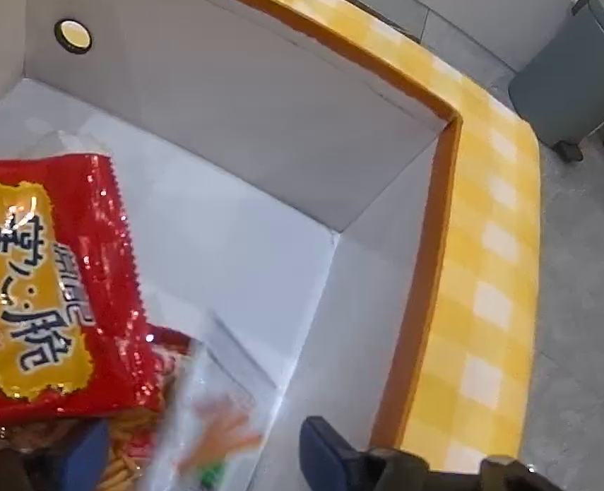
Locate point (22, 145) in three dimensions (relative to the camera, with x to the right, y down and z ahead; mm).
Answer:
(-141, -55, 241)

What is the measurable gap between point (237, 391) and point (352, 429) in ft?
0.198

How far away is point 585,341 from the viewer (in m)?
1.006

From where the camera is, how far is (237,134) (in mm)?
259

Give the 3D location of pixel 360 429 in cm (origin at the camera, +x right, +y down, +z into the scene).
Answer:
(2.0, 5.7, 15.7)

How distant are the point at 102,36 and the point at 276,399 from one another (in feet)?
0.632

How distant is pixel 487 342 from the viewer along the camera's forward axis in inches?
12.32

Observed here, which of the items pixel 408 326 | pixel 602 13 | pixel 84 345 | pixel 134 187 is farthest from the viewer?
pixel 602 13

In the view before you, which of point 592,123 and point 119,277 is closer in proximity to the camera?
point 119,277

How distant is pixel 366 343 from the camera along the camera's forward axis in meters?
0.188

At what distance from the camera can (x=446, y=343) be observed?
0.297m

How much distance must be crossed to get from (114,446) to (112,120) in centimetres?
17.8

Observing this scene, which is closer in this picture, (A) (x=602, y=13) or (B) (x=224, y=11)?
(B) (x=224, y=11)

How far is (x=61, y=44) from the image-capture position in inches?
9.34

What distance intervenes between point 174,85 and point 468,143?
0.797ft

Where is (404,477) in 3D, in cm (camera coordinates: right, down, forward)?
(1.9, 4.0, 8.5)

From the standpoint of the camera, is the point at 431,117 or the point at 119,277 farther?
the point at 431,117

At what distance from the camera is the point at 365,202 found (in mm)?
269

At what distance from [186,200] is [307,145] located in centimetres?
6.8

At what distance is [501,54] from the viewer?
134.0 centimetres

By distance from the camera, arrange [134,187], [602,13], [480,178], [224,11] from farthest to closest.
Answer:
[602,13] > [480,178] > [134,187] > [224,11]

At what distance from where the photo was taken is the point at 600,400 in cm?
95.6

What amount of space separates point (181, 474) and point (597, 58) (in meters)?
1.250
